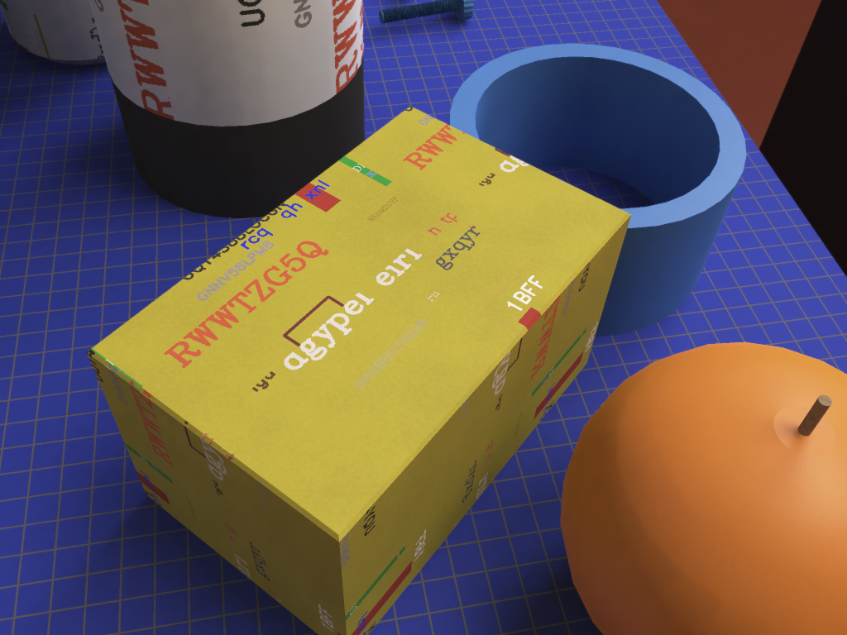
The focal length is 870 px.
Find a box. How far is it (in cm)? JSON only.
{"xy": [362, 363], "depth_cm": 18.6}
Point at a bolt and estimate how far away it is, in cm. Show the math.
Pixel: (428, 10)
Edges: (379, 13), (472, 9)
Size in pixels = √((472 - 379)² + (13 - 9)²) = 93 px
Real size ≈ 4.2 cm
Distance from the camera = focal length · real size / size in pixels = 870 · 4.2 / 93 = 39.3 cm
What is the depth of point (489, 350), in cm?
19.0
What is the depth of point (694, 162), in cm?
28.9
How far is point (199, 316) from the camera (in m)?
0.19
